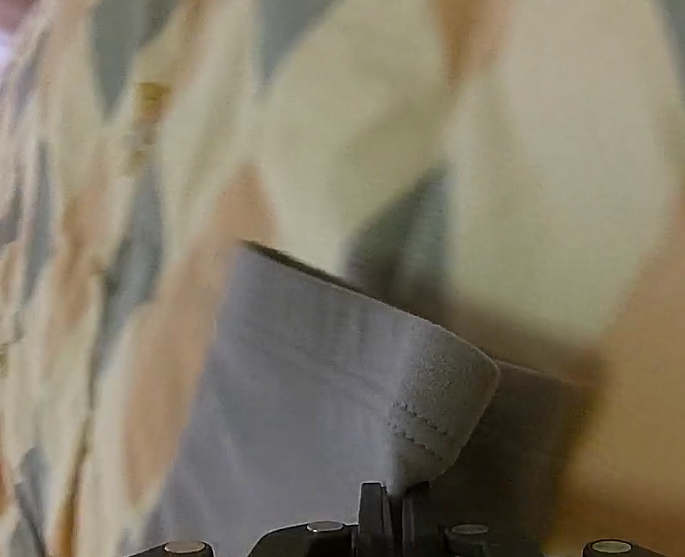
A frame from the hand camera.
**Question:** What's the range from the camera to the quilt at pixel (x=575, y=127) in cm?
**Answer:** 20.2 centimetres, roughly.

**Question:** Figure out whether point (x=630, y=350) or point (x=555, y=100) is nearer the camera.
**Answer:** That would be point (x=630, y=350).

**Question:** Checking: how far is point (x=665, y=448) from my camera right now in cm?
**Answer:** Somewhere near 15.1 centimetres.

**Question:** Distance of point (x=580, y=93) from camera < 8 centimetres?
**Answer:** no

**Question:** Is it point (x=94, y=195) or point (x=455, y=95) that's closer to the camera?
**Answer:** Point (x=455, y=95) is the nearer one.

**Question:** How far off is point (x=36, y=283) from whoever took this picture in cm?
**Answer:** Roughly 63.0 centimetres from the viewpoint.

